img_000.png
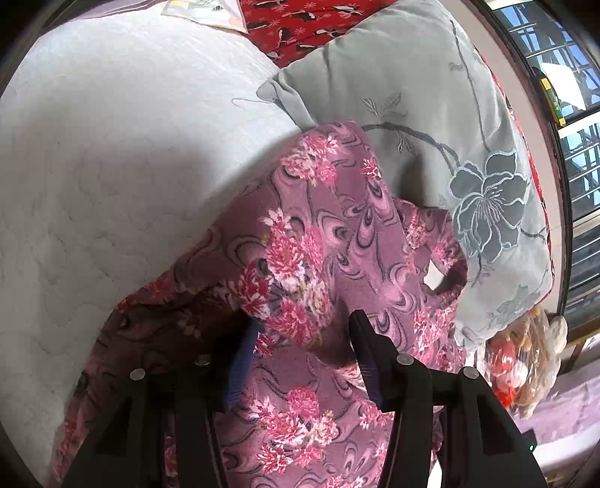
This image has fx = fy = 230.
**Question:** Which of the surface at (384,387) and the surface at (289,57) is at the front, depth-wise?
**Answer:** the surface at (384,387)

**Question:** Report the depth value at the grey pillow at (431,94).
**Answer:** 17.0 cm

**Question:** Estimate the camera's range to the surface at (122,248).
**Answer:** 8.5 cm

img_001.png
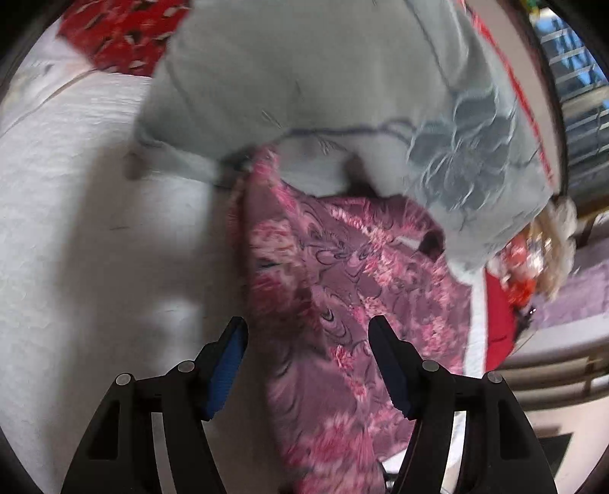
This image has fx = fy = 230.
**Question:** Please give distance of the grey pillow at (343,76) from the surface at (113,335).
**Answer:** 25.3 cm

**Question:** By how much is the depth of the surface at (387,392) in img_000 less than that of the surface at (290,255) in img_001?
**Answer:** 7.0 cm

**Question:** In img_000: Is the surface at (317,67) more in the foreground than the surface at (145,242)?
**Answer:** no

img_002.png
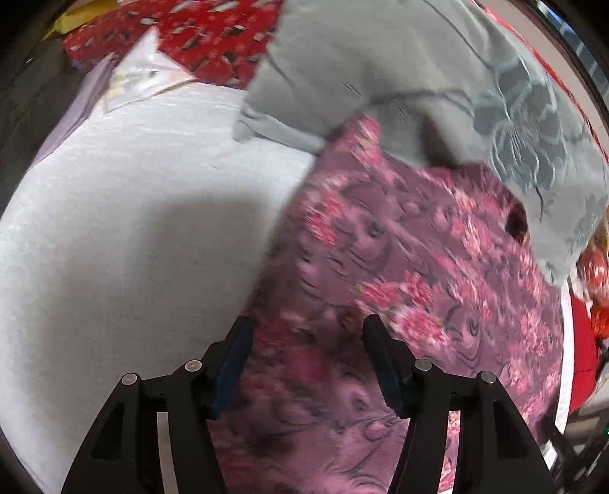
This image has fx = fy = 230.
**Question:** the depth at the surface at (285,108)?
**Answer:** 17.3 cm

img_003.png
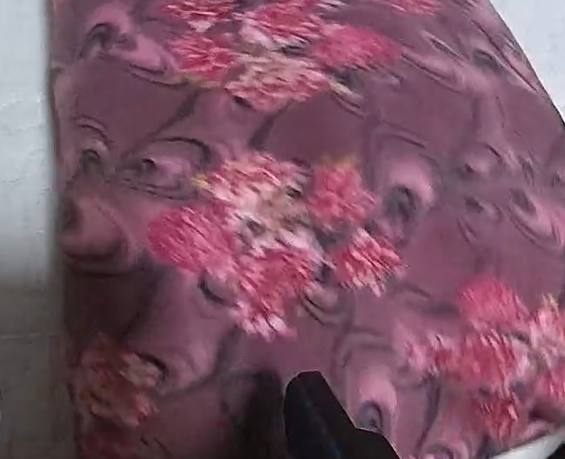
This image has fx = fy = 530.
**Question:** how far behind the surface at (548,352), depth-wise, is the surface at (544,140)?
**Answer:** 4.1 cm

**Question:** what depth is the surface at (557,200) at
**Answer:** 20.2 cm

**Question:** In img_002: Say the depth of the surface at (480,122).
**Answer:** 15.1 cm

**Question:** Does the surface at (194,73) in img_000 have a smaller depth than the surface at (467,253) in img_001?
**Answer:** yes

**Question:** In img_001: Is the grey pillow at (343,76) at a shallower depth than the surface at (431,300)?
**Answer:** yes

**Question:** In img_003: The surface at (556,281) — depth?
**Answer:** 18.7 cm

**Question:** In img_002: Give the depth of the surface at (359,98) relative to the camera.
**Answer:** 15.8 cm

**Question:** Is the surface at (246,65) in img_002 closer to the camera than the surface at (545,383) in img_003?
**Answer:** no

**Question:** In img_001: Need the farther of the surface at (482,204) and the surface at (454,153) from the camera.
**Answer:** the surface at (482,204)

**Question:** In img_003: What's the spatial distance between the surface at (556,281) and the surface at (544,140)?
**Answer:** 6.4 cm

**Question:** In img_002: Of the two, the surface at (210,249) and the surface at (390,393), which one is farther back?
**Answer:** the surface at (210,249)

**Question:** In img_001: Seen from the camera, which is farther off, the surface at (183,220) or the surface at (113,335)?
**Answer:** the surface at (183,220)

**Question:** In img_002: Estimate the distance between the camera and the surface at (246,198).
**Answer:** 17.1 cm

